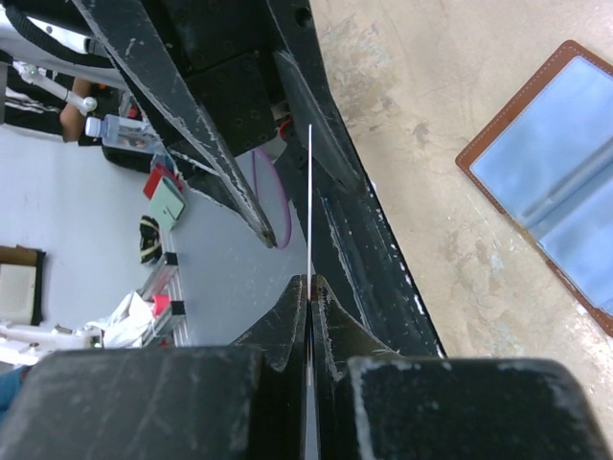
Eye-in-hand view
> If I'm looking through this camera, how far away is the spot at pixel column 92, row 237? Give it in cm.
around 248.7 cm
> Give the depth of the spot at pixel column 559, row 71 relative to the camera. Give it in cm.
around 23.9 cm
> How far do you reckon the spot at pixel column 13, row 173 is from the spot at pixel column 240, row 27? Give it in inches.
around 113.6 in
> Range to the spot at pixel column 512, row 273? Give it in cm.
around 26.7 cm
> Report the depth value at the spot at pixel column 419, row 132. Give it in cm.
around 33.6 cm
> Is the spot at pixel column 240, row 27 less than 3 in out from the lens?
no
